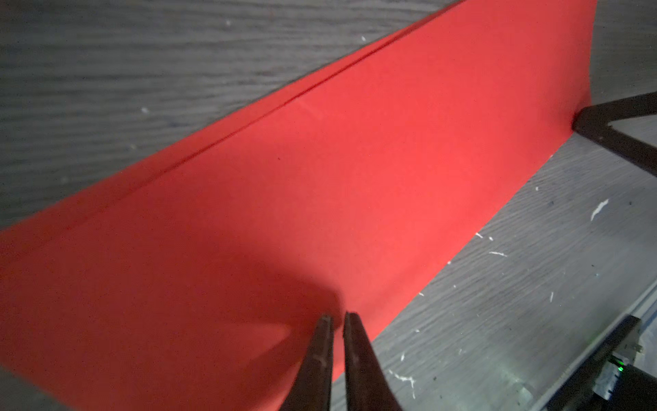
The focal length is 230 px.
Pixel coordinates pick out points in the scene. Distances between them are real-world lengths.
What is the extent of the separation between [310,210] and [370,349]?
47 millimetres

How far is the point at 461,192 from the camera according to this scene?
0.117 meters

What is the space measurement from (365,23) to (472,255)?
0.125 m

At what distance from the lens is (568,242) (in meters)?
0.188

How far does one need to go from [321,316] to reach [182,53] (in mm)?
92

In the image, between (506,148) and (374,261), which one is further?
(506,148)

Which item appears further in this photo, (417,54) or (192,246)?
(417,54)

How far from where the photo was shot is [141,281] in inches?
2.53

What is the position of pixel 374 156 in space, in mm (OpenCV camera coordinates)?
(16, -15, 90)

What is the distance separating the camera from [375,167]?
91 mm

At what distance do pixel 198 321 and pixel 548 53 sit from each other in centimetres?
20.4

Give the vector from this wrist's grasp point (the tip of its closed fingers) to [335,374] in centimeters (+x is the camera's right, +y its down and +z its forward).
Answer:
(0.1, 2.3, 0.8)

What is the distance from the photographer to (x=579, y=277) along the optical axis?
0.209 meters

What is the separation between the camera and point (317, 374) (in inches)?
2.50

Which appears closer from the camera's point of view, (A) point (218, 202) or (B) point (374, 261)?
(A) point (218, 202)

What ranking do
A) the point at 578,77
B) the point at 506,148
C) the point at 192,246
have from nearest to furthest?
the point at 192,246 < the point at 506,148 < the point at 578,77

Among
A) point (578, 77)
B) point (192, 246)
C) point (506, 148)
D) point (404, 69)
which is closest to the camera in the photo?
point (192, 246)

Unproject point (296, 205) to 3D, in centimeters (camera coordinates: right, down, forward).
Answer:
(-1.3, 0.2, 8.0)

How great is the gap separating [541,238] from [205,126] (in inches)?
8.62

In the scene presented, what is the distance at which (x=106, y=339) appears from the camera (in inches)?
2.48

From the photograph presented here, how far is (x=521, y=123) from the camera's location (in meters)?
0.129

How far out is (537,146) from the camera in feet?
0.466

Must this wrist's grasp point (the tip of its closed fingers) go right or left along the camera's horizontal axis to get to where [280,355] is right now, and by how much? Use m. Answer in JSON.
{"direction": "left", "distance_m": 0.020}

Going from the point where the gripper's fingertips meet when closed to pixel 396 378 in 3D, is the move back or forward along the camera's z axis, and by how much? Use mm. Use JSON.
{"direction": "forward", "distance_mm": 27}

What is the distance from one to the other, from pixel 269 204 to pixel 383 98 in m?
0.056

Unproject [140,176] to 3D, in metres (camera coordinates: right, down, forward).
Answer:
(-0.051, -0.005, 0.061)

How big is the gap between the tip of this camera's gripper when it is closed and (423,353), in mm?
68
